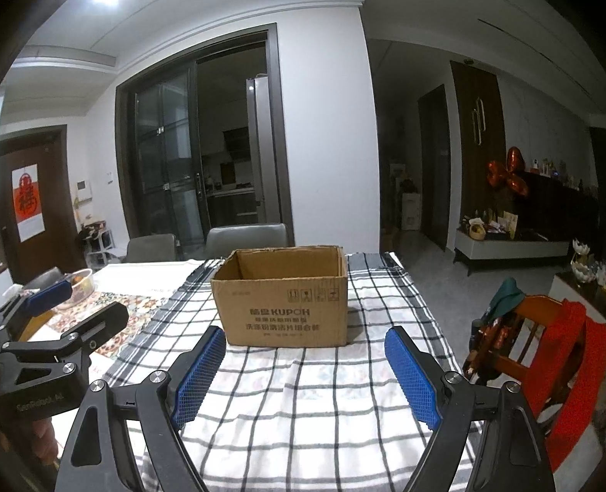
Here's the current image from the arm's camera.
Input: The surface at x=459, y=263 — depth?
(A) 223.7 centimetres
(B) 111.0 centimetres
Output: (A) 223.7 centimetres
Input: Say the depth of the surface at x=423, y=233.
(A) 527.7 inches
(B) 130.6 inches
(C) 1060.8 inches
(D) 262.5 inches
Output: (B) 130.6 inches
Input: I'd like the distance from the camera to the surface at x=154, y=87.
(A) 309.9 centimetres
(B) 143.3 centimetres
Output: (B) 143.3 centimetres
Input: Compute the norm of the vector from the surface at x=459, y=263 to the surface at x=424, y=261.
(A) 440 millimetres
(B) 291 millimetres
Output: (A) 440 millimetres
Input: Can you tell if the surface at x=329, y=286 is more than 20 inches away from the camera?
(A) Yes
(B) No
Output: (B) No
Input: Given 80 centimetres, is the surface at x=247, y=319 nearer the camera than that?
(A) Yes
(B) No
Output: (A) Yes
